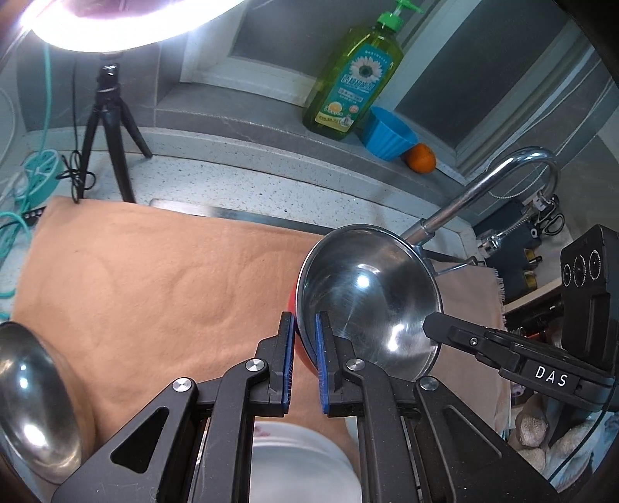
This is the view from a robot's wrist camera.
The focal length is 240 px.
In camera coordinates, pixel (x=235, y=127) has a depth of 31.7 cm.
As for pixel (x=226, y=122) and pixel (x=460, y=314), the farther away is pixel (x=460, y=314).
From where the picture was taken, pixel (x=482, y=339) is about 10.7 cm away.
The real-world distance between pixel (x=235, y=127) and pixel (x=482, y=339) is approximately 39.0 cm.
Measured from the camera, the closer of pixel (x=421, y=283) and pixel (x=133, y=134) is pixel (x=421, y=283).
The range from the camera to pixel (x=131, y=121) is 20.6 cm.
